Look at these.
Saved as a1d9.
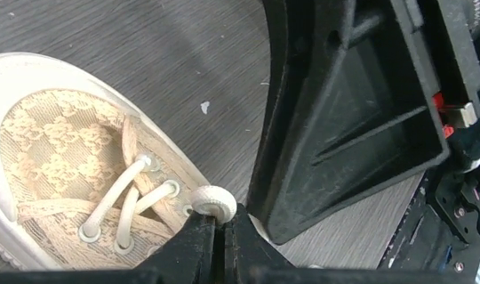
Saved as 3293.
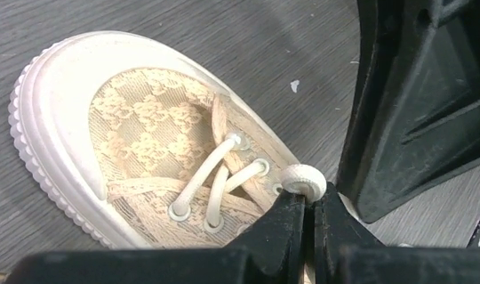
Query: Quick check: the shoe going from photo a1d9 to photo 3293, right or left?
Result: Right
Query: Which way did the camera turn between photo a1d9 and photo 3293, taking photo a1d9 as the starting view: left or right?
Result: Left
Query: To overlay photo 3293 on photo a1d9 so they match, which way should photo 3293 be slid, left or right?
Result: Left
